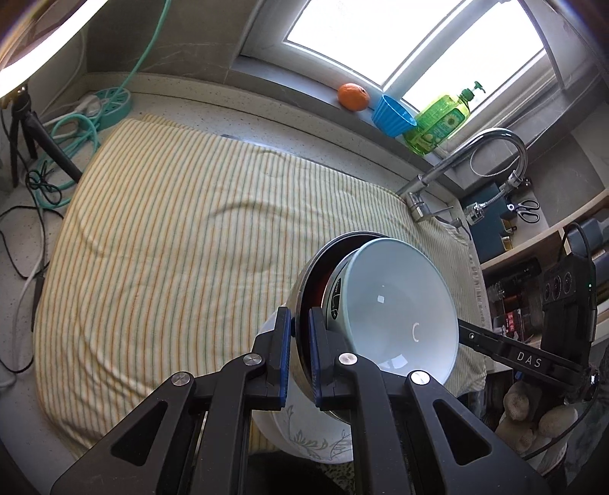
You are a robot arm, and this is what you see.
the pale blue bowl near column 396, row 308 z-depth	15.8 centimetres
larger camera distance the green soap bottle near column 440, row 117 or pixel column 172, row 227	the green soap bottle near column 440, row 117
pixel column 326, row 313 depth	12.2 centimetres
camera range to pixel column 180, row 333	20.2 centimetres
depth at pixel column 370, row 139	50.6 centimetres
